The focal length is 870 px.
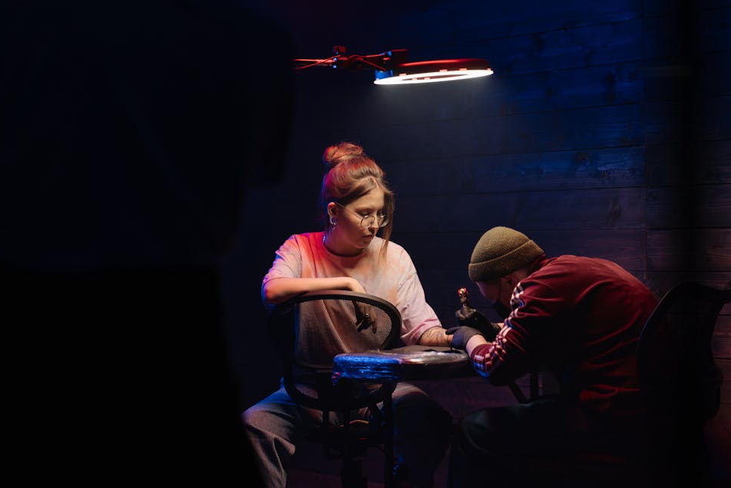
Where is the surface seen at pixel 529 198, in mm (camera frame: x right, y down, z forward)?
(759, -212, 4013)

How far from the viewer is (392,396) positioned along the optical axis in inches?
116

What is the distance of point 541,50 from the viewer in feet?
13.0

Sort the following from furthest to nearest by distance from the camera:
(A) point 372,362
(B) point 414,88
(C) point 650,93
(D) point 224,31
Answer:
(B) point 414,88, (C) point 650,93, (A) point 372,362, (D) point 224,31

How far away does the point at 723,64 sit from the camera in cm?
354

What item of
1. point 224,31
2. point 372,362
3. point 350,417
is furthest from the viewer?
point 350,417

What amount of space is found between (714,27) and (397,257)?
1.60 metres

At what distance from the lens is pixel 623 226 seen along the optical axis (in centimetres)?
379

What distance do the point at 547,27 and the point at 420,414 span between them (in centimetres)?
192

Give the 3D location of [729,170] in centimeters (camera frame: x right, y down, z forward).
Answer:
(148, -30, 354)

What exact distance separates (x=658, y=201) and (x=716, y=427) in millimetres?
969

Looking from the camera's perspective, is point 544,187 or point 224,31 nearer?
point 224,31

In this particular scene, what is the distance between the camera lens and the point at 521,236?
2779 millimetres

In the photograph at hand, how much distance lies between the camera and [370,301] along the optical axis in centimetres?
276

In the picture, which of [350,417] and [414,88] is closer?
[350,417]

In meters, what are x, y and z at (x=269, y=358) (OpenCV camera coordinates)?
(-0.53, 0.63, 4.75)

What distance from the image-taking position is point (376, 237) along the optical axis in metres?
3.65

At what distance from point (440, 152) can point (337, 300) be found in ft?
4.03

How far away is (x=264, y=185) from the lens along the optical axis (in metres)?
0.94

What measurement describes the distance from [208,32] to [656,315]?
173 centimetres

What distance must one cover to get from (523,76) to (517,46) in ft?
0.47

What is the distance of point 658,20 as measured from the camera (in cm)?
366

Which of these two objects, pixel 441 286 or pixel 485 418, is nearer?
pixel 485 418
